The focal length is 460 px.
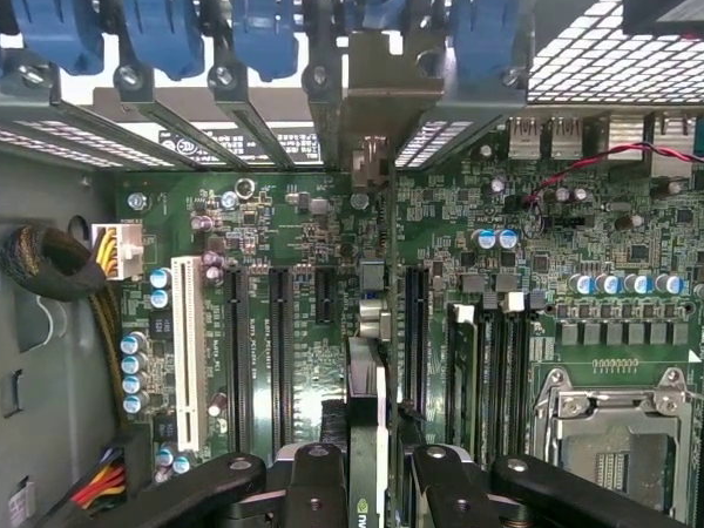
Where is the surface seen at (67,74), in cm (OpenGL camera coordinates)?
(-6.1, 4.1, -9.8)

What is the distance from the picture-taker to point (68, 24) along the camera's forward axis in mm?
85

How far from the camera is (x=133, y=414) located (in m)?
0.21

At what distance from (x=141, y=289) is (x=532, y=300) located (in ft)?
0.57

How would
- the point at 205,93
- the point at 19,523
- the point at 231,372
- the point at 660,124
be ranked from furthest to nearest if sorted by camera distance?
1. the point at 231,372
2. the point at 660,124
3. the point at 19,523
4. the point at 205,93

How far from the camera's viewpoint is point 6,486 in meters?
0.15

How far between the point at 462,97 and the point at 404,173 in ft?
0.36

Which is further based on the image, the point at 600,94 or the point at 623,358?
the point at 623,358

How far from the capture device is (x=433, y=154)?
167mm

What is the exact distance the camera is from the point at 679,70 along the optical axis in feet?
0.45

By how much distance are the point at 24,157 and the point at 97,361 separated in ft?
0.30

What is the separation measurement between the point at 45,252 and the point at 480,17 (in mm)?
149

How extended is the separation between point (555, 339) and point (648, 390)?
5.0 cm

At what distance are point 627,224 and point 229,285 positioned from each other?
179 mm

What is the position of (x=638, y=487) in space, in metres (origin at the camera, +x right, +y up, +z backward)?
(0.138, -0.108, -0.219)

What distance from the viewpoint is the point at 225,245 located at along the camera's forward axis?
0.688ft

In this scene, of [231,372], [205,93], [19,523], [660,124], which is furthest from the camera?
[231,372]

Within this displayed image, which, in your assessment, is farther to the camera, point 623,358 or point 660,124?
point 623,358

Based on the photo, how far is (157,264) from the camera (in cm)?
20.9

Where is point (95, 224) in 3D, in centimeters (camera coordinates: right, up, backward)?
(-10.4, 1.6, -18.6)

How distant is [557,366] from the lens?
0.22 meters

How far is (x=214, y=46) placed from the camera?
9.4 centimetres
